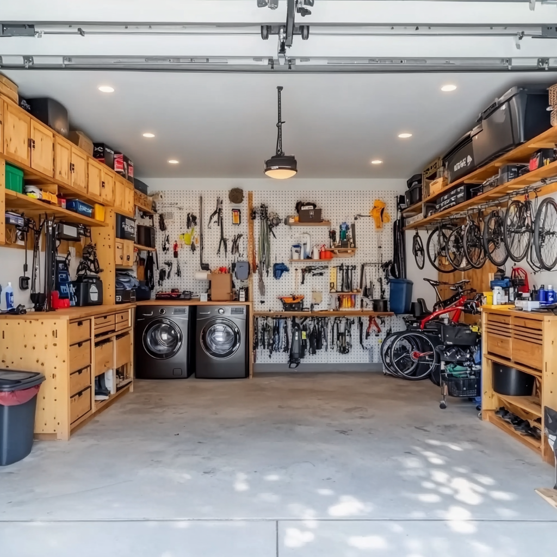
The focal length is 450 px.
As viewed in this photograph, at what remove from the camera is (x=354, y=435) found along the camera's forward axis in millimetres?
3768

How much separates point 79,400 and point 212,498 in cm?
188

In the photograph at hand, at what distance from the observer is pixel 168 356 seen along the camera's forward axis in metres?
6.02

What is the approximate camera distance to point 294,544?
2.19 metres

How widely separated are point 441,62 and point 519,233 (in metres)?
1.90

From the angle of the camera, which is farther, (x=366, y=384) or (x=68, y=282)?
(x=366, y=384)

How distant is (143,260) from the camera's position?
6.78m

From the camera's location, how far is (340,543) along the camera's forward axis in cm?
219

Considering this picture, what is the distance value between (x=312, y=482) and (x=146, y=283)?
15.1 feet

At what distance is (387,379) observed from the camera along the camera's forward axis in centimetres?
613

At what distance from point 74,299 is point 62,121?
185cm

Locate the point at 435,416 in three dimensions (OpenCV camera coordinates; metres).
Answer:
(1.52, 1.34, 4.30)

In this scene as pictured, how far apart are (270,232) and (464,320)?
9.90 ft

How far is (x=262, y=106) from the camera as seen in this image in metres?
4.09

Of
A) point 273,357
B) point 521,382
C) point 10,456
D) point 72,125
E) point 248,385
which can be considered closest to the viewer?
point 10,456

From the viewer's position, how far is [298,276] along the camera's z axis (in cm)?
685

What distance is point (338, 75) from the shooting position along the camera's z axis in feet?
11.4

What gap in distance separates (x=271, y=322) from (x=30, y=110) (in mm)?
4163

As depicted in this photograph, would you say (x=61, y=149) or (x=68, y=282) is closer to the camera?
(x=61, y=149)

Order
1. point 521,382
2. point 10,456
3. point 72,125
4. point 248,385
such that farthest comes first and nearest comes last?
point 248,385 > point 72,125 > point 521,382 > point 10,456

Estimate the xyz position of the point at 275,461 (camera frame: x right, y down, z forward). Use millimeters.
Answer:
(-22, 1322, 3223)

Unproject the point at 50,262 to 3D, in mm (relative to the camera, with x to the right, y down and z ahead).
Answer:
(-2278, -155, 4453)

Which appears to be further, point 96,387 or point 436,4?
point 96,387
